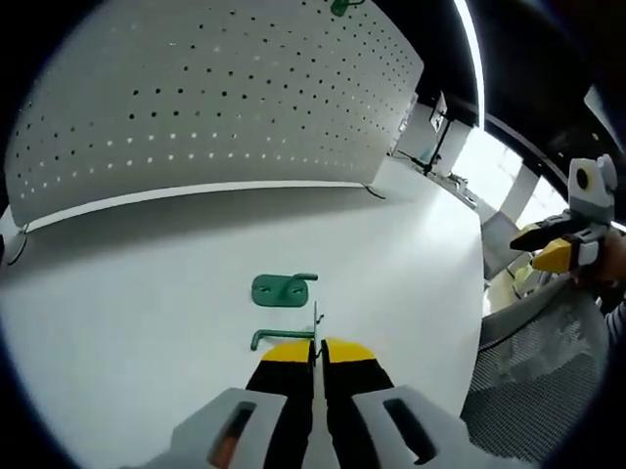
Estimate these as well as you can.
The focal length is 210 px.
How far is the bench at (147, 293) from where the picture was taken? I need it in mm.
111 mm
Set the gripper width for the green mounting plate: how wide is it? I need it in mm.
25 mm
how long is the thing, the green mounting plate
I need it in mm.
44 mm
Tell me how far into the scene the green mounting plate sits, measured from the camera. I need it in mm.
154 mm
Estimate the distance that separates the green mounting plate at (283, 288) and the bench. I need it in mm.
107 mm
